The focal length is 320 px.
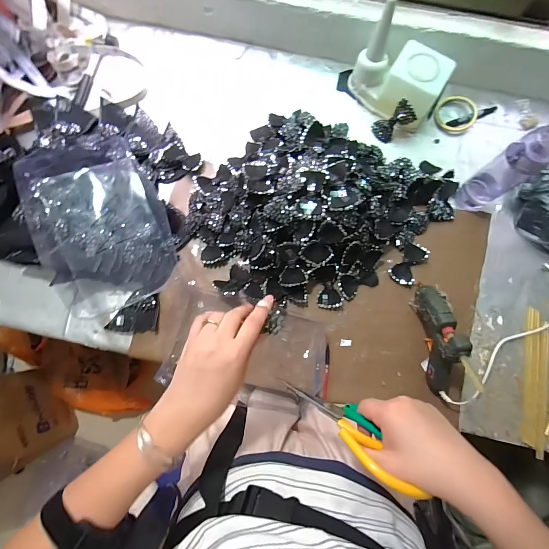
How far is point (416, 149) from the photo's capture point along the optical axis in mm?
758

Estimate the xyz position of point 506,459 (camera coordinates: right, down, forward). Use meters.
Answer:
(0.743, 0.591, 1.017)

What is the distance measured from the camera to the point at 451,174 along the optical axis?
71.6 centimetres

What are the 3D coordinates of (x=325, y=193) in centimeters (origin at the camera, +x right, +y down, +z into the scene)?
(9.5, -14.9, 58.8)

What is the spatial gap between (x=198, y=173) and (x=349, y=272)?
0.406 metres

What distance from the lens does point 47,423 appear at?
3.733 ft

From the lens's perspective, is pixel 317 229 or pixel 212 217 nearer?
pixel 317 229

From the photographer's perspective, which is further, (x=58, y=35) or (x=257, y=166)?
(x=58, y=35)

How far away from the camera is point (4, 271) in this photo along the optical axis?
694 millimetres

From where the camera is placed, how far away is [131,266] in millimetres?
649

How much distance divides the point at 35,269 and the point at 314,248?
1.978 ft

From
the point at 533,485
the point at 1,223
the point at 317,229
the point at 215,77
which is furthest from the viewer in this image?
the point at 533,485

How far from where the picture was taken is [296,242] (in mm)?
616

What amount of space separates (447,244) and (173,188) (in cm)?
63.3

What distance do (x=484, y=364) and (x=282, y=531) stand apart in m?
0.558

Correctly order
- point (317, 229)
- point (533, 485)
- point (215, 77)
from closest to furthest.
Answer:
point (317, 229)
point (215, 77)
point (533, 485)

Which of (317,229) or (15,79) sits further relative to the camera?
(15,79)

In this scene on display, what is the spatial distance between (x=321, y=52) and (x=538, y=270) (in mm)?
720

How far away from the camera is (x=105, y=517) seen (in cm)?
29.2

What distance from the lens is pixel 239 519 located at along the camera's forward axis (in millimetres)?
308

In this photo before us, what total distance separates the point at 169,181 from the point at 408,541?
2.429ft

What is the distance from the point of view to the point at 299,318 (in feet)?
2.223

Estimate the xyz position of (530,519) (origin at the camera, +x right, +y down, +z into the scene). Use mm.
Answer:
(213, 203, 263)
